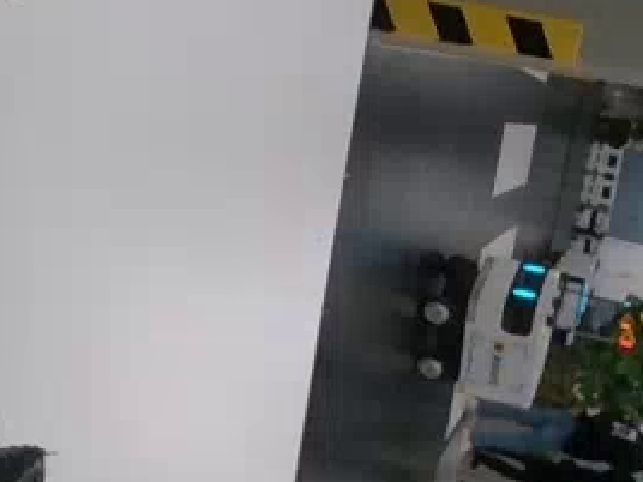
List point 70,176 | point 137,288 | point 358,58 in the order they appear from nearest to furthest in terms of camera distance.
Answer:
point 70,176, point 137,288, point 358,58

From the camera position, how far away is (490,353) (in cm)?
503.4

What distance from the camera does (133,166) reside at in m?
0.377

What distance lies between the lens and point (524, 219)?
28.284ft

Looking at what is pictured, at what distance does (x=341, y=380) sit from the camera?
12.796ft

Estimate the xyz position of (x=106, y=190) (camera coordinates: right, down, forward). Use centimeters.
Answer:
(-8.0, -1.9, 36.2)

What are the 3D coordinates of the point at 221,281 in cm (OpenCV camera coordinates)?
(-4.9, 2.0, 48.2)

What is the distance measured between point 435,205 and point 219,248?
4561 mm

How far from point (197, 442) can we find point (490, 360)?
469.8 centimetres

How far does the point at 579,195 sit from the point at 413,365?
6684mm

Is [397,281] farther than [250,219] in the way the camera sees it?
Yes

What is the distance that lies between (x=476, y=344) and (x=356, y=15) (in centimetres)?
458.3

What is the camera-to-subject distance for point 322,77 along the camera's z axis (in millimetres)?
555

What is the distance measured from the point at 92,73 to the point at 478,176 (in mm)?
5782

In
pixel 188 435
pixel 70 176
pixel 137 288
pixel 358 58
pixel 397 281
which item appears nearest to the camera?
pixel 70 176

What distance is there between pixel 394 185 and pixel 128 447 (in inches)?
144.86

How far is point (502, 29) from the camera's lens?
213.2 cm

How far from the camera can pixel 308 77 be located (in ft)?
1.751

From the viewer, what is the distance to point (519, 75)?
677.5 centimetres

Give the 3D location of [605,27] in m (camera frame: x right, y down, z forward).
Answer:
(0.637, -0.480, 2.050)

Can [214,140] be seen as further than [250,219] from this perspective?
No

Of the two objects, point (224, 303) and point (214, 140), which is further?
point (224, 303)

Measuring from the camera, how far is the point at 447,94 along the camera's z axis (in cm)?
468.1
